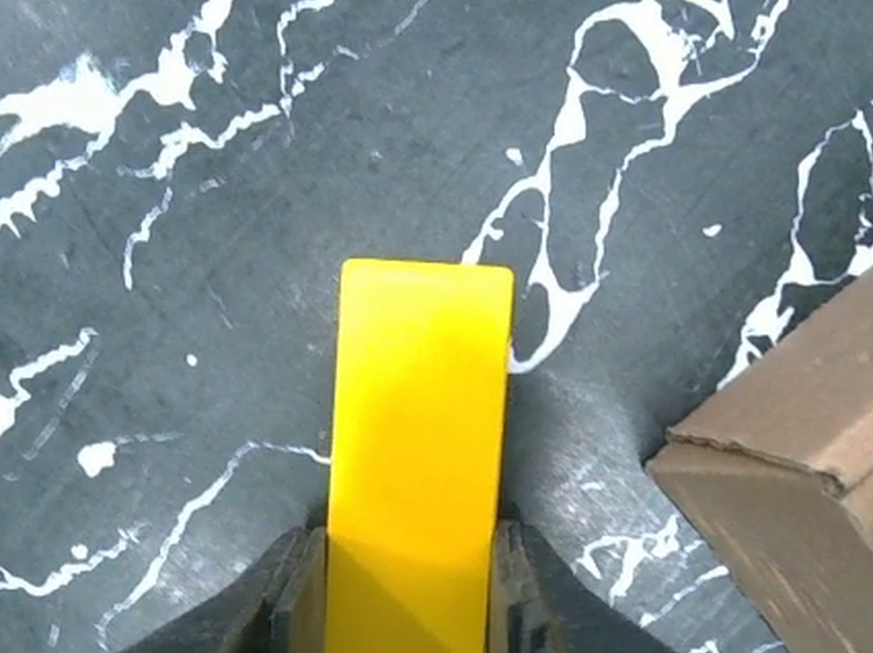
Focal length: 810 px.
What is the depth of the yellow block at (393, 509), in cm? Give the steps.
Actual size ≈ 2.9 cm
Opposite edges: (330, 506), (496, 516)
Size in pixels = sqrt((496 - 330)^2 + (516 - 506)^2) = 166 px
Depth = focal length * actual size / size in pixels = 810 * 2.9 / 166 = 14.2 cm
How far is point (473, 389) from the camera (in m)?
0.137
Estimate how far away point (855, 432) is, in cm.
9.2
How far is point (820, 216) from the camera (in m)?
0.150
